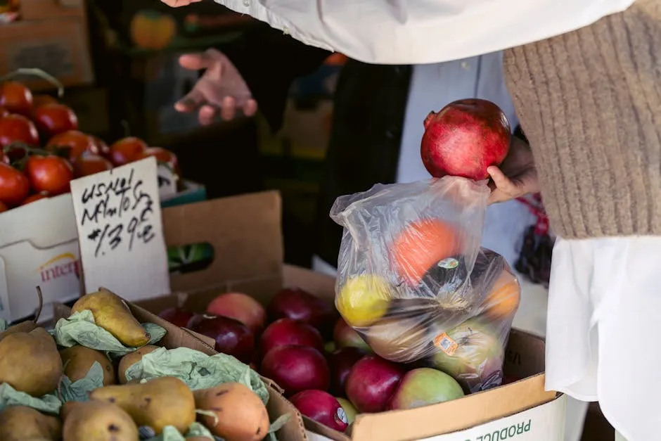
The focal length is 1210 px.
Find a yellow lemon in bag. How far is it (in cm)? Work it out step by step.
Pixel: (363, 299)
Opposite edges: (342, 316), (387, 281)
Apparent span = sqrt((387 - 342)^2 + (316 - 281)^2) = 57 px
Physical span: about 6.3 cm
Distance = focal length * physical span / apparent span = 1210 * 6.3 / 57 = 133.7 cm
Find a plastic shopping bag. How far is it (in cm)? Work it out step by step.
Pixel: (425, 278)
Opposite edges: (373, 187), (491, 385)
Apparent span = sqrt((491 - 373)^2 + (385 - 187)^2) = 230 px
Physical span: about 25.8 cm
Distance = focal length * physical span / apparent span = 1210 * 25.8 / 230 = 135.7 cm
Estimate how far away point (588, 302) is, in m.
1.296
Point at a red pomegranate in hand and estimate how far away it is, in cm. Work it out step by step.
Pixel: (465, 139)
Opposite edges: (422, 158), (507, 121)
Apparent span = sqrt((507 - 422)^2 + (158 - 121)^2) = 93 px
Physical span: about 10.9 cm
Distance = focal length * physical span / apparent span = 1210 * 10.9 / 93 = 141.8 cm
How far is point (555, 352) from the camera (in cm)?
131.0
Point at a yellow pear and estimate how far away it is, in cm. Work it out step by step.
Pixel: (154, 402)
Opposite edges: (91, 392), (193, 409)
Apparent span = sqrt((193 - 91)^2 + (409 - 392)^2) = 103 px
Physical span: about 9.8 cm
Distance = focal length * physical span / apparent span = 1210 * 9.8 / 103 = 115.1 cm
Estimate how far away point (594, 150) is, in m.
1.261
